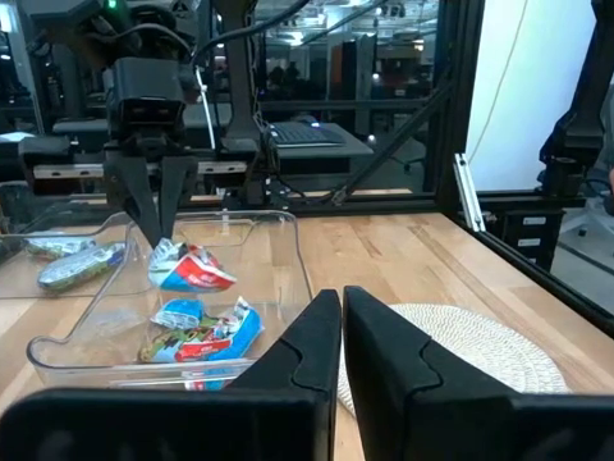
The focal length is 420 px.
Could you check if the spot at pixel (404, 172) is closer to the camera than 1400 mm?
yes

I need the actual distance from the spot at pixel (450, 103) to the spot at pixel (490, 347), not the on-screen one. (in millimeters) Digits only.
473

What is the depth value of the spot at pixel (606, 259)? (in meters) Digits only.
2.629

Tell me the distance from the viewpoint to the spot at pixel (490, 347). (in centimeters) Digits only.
38.8

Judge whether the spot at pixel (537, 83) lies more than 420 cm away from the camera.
no

